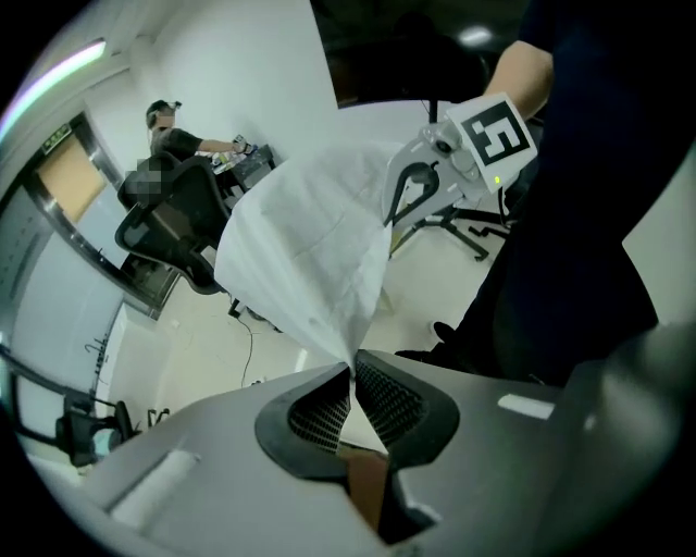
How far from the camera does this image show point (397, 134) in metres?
0.942

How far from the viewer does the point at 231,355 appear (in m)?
1.043

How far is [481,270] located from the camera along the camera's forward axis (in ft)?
3.378

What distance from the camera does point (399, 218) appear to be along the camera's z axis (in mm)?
199

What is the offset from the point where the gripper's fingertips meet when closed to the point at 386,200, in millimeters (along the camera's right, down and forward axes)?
(38, -145, 83)

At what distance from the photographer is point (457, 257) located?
3.687 ft

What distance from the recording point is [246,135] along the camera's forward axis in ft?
3.679

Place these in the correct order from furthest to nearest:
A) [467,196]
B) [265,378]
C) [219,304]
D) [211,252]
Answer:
[219,304], [265,378], [211,252], [467,196]

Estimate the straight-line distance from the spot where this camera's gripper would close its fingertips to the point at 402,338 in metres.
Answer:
0.952

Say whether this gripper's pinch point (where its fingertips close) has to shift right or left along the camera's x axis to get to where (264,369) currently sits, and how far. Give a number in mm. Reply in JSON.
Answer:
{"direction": "left", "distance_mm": 585}

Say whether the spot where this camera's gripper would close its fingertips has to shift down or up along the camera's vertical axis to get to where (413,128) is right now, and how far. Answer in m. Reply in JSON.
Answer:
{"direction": "up", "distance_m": 1.059}

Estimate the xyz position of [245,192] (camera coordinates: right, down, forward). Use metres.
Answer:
(-0.852, -0.667, 1.125)

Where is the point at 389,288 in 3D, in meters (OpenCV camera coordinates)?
(0.277, 0.104, 1.118)

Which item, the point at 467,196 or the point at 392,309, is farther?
the point at 392,309

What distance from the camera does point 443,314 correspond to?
3.121 feet

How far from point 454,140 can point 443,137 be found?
11mm

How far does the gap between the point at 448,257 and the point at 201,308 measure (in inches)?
92.80

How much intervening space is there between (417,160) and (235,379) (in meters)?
1.506

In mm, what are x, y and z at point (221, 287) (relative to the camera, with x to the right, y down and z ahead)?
(-728, 79, 791)

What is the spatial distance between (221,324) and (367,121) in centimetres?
201.2

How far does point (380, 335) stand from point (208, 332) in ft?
4.966

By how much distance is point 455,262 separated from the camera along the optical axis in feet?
3.632

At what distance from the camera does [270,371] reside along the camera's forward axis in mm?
936

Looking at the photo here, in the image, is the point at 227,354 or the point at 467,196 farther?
the point at 227,354

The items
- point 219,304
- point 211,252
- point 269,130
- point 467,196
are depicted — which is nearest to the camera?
point 467,196

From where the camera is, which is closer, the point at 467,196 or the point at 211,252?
the point at 467,196

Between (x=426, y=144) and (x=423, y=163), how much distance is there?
0.022 metres
